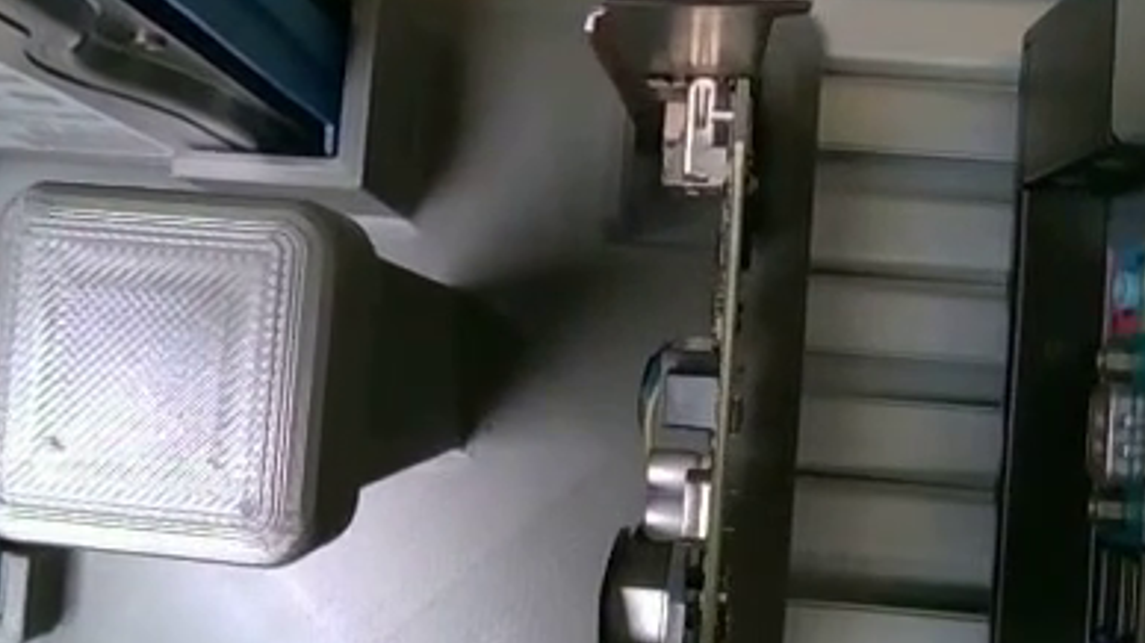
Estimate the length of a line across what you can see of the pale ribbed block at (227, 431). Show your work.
Real span ~ 2.8 cm
Opposite edges: (214, 560), (252, 196)
Span in the image = sqrt((252 - 214)**2 + (560 - 196)**2) = 366 px
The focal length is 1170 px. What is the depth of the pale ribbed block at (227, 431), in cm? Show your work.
Distance = focal length * real span / span in the image = 1170 * 2.8 / 366 = 9.0 cm
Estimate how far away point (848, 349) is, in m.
0.227
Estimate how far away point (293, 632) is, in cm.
22.8
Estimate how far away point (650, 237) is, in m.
0.225
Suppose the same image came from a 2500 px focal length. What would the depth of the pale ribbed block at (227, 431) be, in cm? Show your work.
Distance = focal length * real span / span in the image = 2500 * 2.8 / 366 = 19.1 cm
